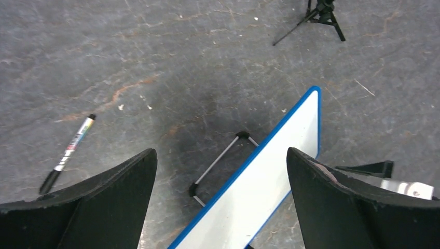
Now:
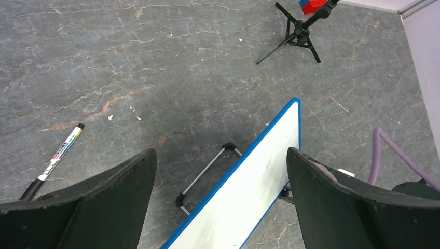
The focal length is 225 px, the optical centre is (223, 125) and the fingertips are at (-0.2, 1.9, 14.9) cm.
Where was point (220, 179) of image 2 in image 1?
[233, 174]
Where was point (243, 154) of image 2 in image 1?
[258, 147]
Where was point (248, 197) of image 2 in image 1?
[261, 191]
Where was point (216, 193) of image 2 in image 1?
[226, 191]
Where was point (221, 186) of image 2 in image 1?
[231, 184]
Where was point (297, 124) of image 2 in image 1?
[315, 114]
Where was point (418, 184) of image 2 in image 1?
out of view
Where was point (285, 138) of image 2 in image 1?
[302, 129]
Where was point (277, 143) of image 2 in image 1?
[293, 135]
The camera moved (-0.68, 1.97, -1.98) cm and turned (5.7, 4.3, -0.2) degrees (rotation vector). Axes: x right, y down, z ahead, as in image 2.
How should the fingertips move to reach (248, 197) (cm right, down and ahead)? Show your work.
In image 1: (261, 191)
Lens distortion: small
Without the rotation = (261, 191) rotated by (-5.7, -4.3, 0.2) degrees = (245, 215)
Disparity in y = 215 − 197 = 18 px
Pixels from centre = 215 − 125 = 90 px
Depth = (focal length × move down − pixels from centre × move ahead) / disparity = (225 × 1.97 − 90 × (-1.98)) / 18 = (443.25 − (-178.2)) / 18 = 621.45 / 18 = 34.5 cm
Right of the camera ≈ 3.8 cm
Down from the camera ≈ 11.2 cm
Offset = (right, down, depth) − fingertips = (3.8, 11.2, 34.5) − (-0.2, 1.9, 14.9) = (4.0, 9.3, 19.6) cm
Would closing now pinch that exact spot? no
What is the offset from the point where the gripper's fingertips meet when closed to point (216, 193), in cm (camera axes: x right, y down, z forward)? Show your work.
In image 1: (226, 191)
Lens distortion: small
Without the rotation = (226, 191) rotated by (-5.7, -4.3, 0.2) degrees = (209, 216)
Disparity in y = 216 − 193 = 23 px
Pixels from centre = 216 − 125 = 91 px
Depth = (focal length × move down − pixels from centre × move ahead) / disparity = (225 × 1.97 − 91 × (-1.98)) / 23 = (443.25 − (-180.18)) / 23 = 623.43 / 23 = 27.1 cm
Right of the camera = (x − centre x) × depth / focal length = (216 − 223) × 27.1 / 225 = -0.8 cm
Down from the camera = (y − centre y) × depth / focal length = (193 − 125) × 27.1 / 225 = 8.2 cm
Offset = (right, down, depth) − fingertips = (-0.8, 8.2, 27.1) − (-0.2, 1.9, 14.9) = (-0.6, 6.3, 12.2) cm
Would closing now pinch that exact spot? no
